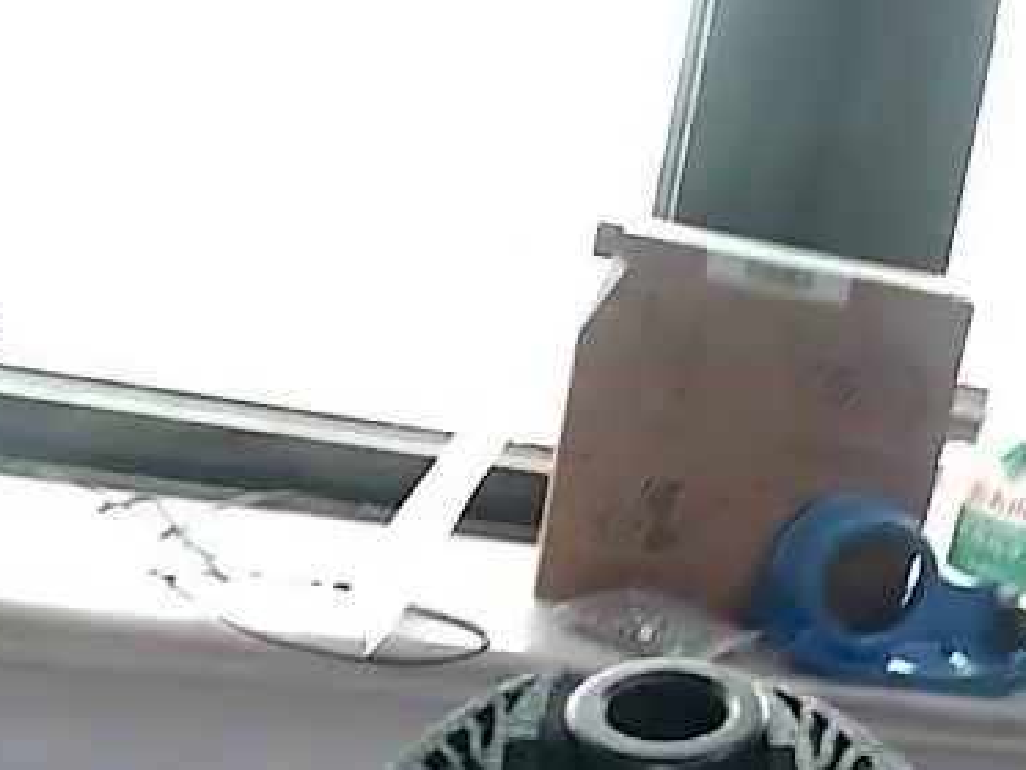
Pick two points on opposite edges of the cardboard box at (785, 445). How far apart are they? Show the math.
Physical span ≈ 20.0 cm
Edge pixels: (567, 403), (934, 475)
Span in the image = sqrt((934 - 567)^2 + (475 - 403)^2) = 374 px
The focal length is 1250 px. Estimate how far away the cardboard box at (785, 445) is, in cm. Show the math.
Distance = focal length * physical span / span in the image = 1250 * 20.0 / 374 = 66.8 cm
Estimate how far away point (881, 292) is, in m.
0.643
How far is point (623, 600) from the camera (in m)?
0.633
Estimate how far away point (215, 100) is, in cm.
82.0
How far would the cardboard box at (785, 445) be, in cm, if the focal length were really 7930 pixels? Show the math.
Distance = focal length * physical span / span in the image = 7930 * 20.0 / 374 = 424.1 cm
